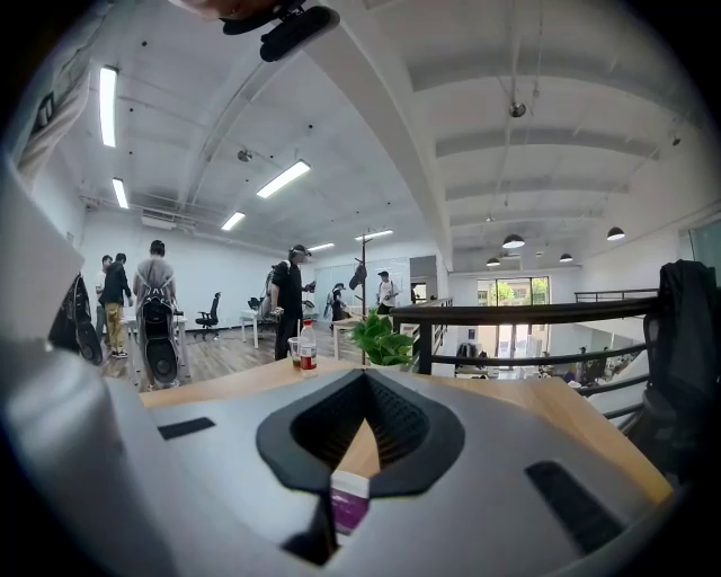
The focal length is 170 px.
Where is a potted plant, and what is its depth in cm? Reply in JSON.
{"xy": [383, 337], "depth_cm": 50.8}
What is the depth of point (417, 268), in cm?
550.6
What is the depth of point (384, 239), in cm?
587.0
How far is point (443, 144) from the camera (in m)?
2.338
